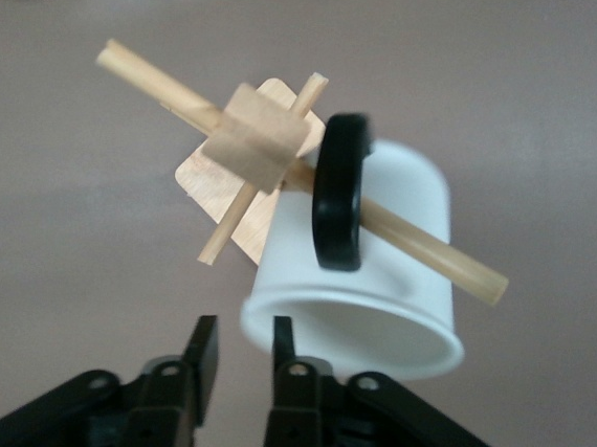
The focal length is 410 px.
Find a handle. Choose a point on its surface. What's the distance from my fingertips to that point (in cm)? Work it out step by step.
Where the fingertips would meet: at (243, 353), depth ≈ 16.4 cm
Handle: at (338, 195), depth ≈ 13.1 cm
Ahead = object depth - fingertip depth = 13.1 - 16.4 = -3.3 cm
Right of the fingertips ≈ 3.3 cm
Down from the fingertips ≈ -6.4 cm
Total distance = √(ahead² + right² + down²) = √((-3.3)² + 3.3² + (-6.4)²) = 7.9 cm
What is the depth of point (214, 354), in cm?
15.6
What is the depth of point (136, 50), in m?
0.46
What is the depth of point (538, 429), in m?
0.46
